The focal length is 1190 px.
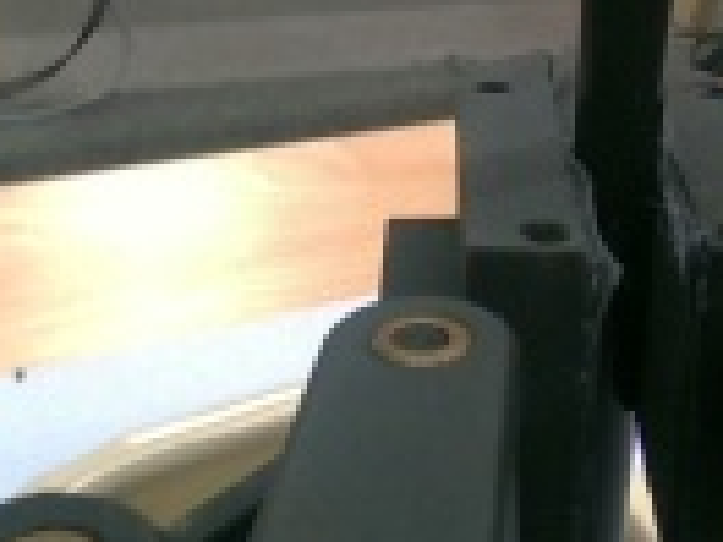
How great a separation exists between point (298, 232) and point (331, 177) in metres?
0.034

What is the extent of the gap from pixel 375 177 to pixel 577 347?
34.1 centimetres

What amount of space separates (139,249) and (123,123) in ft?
4.244

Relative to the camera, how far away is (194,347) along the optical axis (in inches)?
12.63

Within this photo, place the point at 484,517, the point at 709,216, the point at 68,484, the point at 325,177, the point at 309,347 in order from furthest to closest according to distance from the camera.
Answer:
the point at 325,177
the point at 309,347
the point at 68,484
the point at 709,216
the point at 484,517

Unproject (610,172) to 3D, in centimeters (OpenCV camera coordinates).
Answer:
(1.9, -0.8, 8.9)

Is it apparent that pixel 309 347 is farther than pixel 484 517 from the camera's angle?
Yes

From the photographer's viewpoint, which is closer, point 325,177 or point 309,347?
point 309,347

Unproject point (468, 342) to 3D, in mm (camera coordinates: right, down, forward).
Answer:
(7, 4, 75)

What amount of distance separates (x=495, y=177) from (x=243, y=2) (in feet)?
6.155

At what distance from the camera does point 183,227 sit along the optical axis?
0.388 m

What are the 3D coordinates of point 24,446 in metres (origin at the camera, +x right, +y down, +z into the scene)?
(-0.077, 0.040, 0.289)

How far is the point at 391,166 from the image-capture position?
0.428m

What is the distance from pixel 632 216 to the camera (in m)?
0.090

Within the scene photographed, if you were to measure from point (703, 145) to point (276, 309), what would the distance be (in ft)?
0.904

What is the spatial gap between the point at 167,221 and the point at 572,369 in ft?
1.036

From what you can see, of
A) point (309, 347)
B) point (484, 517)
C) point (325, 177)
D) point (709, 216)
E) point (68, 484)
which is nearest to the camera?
point (484, 517)

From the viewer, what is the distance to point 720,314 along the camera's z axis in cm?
7.9

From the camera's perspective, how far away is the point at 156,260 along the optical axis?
0.374 meters

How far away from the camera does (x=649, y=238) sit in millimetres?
91

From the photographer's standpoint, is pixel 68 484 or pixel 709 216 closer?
pixel 709 216

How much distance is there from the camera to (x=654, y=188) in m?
0.090

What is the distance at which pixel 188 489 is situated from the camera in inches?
6.10
